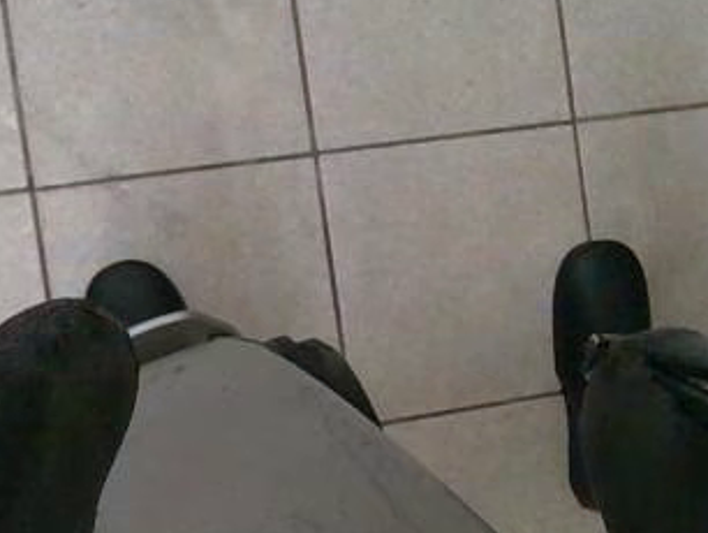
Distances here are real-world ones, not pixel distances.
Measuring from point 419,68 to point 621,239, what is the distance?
191 mm

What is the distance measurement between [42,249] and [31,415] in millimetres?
566

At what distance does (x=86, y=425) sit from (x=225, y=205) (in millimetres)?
553

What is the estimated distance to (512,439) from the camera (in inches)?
26.80

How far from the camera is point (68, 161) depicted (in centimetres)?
61.3

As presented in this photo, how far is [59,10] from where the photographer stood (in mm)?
611

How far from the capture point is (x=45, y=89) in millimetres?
608

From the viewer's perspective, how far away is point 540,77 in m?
0.674

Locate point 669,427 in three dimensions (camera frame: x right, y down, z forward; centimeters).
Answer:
(2.7, 1.4, 8.3)

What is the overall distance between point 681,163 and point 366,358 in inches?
10.56

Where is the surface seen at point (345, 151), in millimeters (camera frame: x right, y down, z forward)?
(-7, -78, 649)

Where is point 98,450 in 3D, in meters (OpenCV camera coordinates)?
(-0.025, 0.018, 0.091)

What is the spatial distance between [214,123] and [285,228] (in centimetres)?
8.5

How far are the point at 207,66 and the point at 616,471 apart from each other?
22.29 inches

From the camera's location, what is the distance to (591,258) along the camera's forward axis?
26.56 inches

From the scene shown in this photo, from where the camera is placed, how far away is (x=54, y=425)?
7.9 centimetres

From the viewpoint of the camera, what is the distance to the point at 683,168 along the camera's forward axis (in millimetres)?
700

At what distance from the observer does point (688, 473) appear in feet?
0.261
